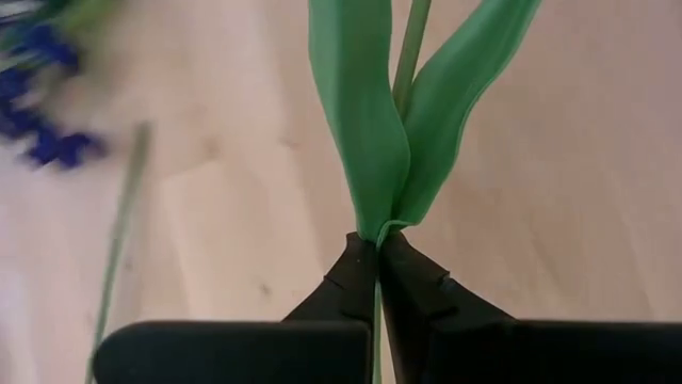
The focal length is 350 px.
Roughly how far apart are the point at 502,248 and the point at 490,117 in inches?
2.44

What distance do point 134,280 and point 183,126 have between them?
0.105 m

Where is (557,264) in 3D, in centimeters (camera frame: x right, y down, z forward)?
(9.7, 3.1, 15.4)

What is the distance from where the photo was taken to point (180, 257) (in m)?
0.214

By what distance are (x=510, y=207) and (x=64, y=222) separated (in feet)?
0.950

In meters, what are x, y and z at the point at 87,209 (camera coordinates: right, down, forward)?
(-0.178, 0.009, 0.237)

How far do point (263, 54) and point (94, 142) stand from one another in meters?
0.137

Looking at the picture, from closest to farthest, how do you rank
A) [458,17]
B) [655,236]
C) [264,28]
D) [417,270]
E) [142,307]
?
[417,270], [655,236], [458,17], [264,28], [142,307]

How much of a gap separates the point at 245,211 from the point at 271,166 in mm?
30

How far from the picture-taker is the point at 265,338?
0.035 metres

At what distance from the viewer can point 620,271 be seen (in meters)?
0.147

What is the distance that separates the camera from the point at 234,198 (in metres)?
0.203

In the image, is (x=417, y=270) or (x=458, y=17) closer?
(x=417, y=270)

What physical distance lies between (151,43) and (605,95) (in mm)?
258

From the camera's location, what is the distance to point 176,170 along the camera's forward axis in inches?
8.50

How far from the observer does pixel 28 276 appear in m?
0.251

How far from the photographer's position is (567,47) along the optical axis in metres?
0.155

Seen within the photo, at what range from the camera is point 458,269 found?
0.167 metres

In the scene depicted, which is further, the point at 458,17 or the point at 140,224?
the point at 140,224

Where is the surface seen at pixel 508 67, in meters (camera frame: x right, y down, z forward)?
(0.078, -0.061, 0.162)

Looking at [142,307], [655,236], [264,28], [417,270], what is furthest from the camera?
[142,307]

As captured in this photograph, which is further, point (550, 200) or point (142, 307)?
point (142, 307)

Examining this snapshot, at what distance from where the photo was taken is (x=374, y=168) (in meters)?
0.098
